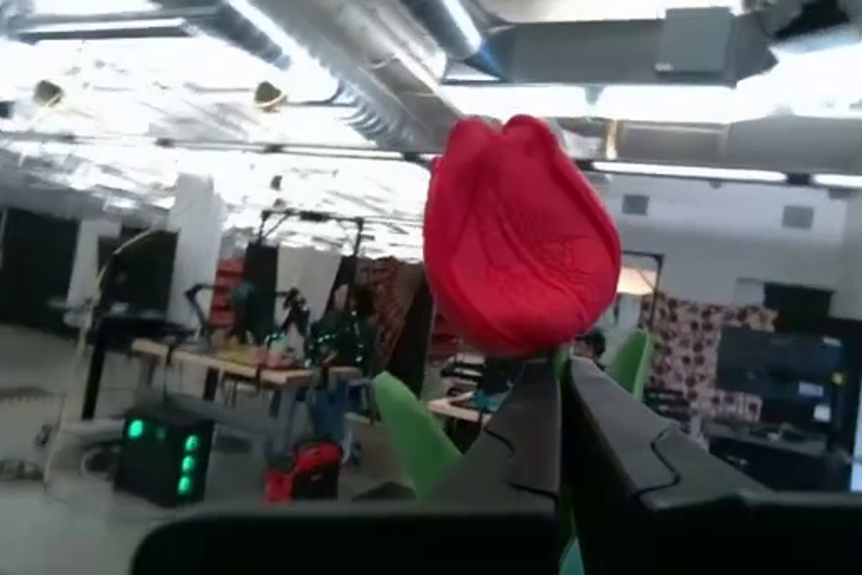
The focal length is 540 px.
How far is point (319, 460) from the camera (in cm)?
312.3
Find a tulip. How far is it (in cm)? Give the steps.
Location: (522, 234)
Endpoints: (514, 118), (529, 353)
Size in the image = sqrt((529 - 514)**2 + (353 - 118)**2) = 235 px
True size ~ 4.7 cm
Distance = focal length * true size / size in the image = 540 * 4.7 / 235 = 10.8 cm
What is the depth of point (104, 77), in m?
4.282
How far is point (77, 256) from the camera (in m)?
4.789
